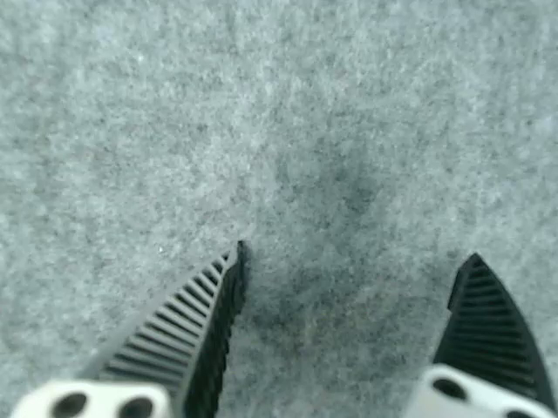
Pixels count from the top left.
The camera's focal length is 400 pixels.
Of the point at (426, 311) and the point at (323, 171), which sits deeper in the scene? The point at (426, 311) is farther.
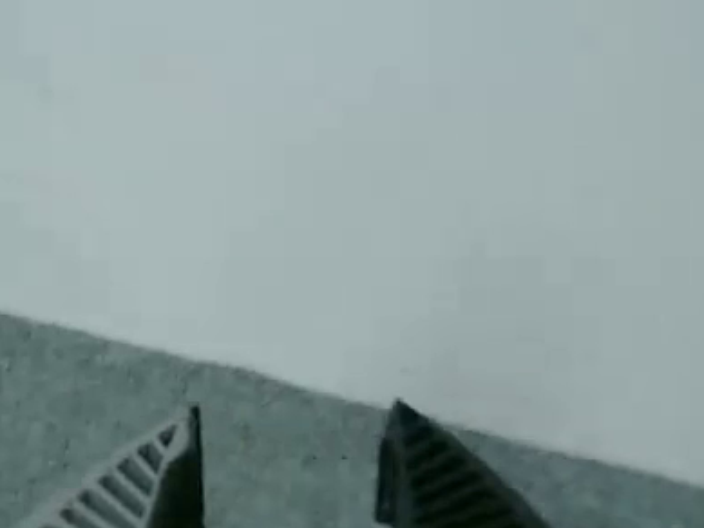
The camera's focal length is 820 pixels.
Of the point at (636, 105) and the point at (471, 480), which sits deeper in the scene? The point at (636, 105) is farther.
